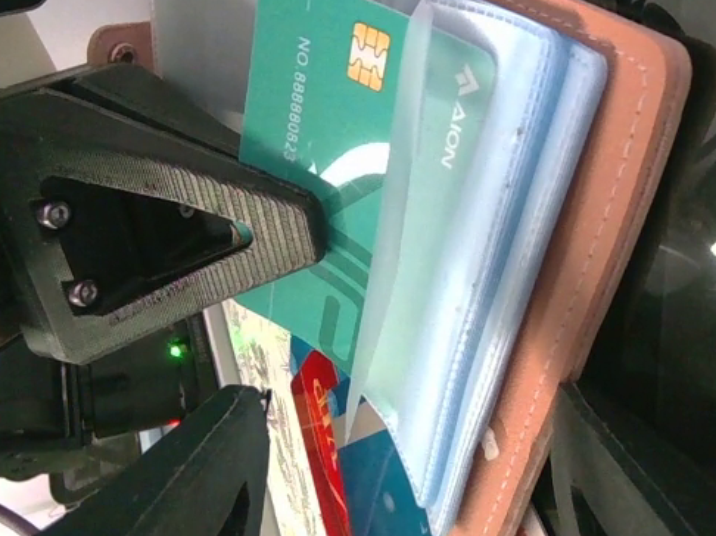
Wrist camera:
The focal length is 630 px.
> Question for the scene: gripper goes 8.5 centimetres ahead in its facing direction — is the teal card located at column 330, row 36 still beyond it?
No.
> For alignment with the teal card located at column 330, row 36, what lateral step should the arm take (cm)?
Left 1.7 centimetres.
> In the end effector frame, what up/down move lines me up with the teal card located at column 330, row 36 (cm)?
Up 4.7 centimetres.
